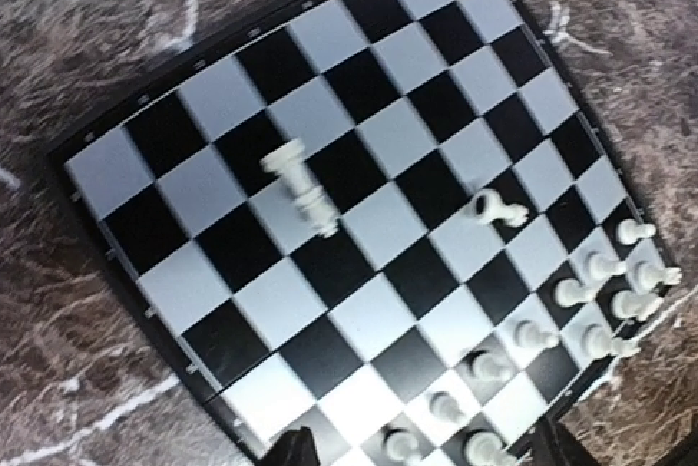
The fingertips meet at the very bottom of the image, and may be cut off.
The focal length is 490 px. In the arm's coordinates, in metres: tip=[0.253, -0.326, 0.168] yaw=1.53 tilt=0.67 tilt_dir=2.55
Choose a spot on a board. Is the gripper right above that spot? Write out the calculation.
Board: pixel (420, 86)
Spot straight below the gripper: (309, 345)
Error right in the image ≈ 0.056 m
Error up in the image ≈ 0.129 m
Image right, in the arm's axes = (cos(yaw), sin(yaw)) = (cos(1.53), sin(1.53)) = (0.041, 0.999)
Image up, in the arm's axes = (-sin(yaw), cos(yaw)) = (-0.999, 0.041)
Move = error right × image right + error up × image up = 0.056 × (0.041, 0.999) + 0.129 × (-0.999, 0.041) = (-0.127, 0.061) m
Target = tip + move = (0.253, -0.326) + (-0.127, 0.061) = (0.126, -0.265) m
Length of the move = √((-0.127)² + 0.061²) = 0.141 m
Lined up (within 0.02 m)? 0.141 ≥ 0.02, so no
